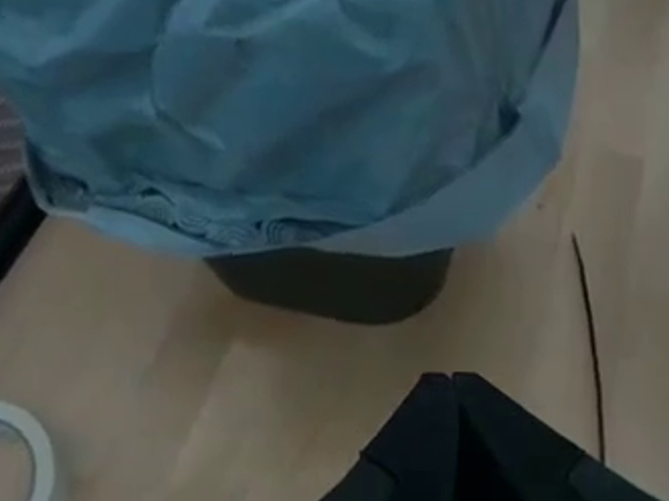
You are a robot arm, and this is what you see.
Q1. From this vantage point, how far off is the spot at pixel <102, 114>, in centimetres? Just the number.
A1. 22.8

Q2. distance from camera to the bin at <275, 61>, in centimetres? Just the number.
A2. 19.2

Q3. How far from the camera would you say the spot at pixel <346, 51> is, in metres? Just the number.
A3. 0.191

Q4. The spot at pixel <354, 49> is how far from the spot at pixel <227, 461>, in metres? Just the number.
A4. 0.248

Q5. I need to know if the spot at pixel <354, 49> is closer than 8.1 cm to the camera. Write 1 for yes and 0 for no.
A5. 0

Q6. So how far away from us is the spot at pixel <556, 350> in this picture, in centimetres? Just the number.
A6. 35.7

